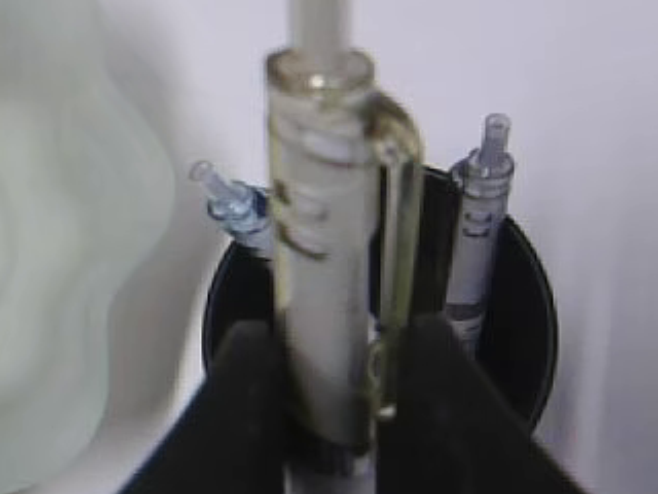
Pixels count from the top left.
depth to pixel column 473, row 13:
35.4 centimetres.
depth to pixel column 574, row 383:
32.5 centimetres.
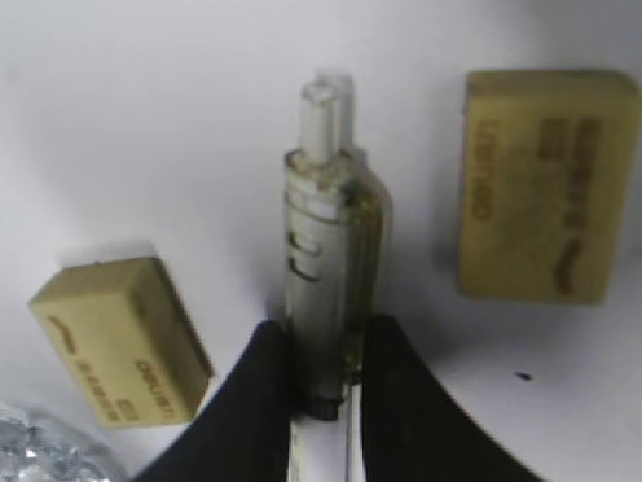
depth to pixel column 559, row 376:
11.7 centimetres.
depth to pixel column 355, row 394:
12.7 centimetres.
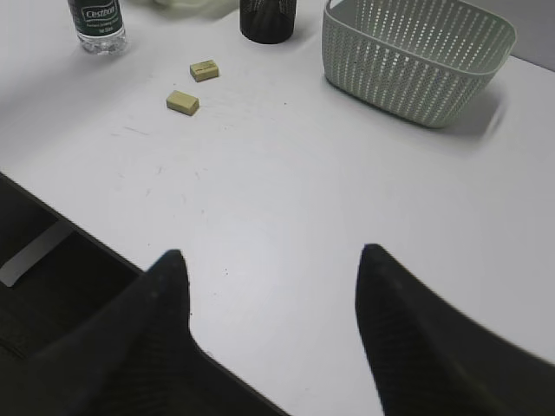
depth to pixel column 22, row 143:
45.3 centimetres.
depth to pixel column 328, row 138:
49.2 centimetres.
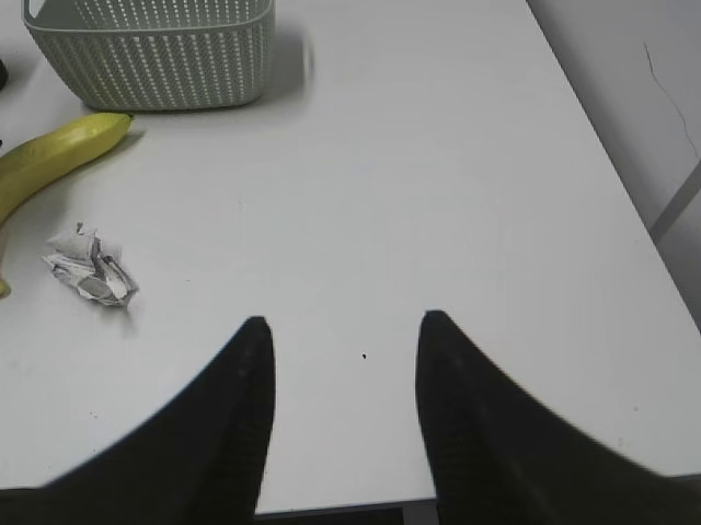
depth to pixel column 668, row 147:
43.2 centimetres.
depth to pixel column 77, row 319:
37.8 centimetres.
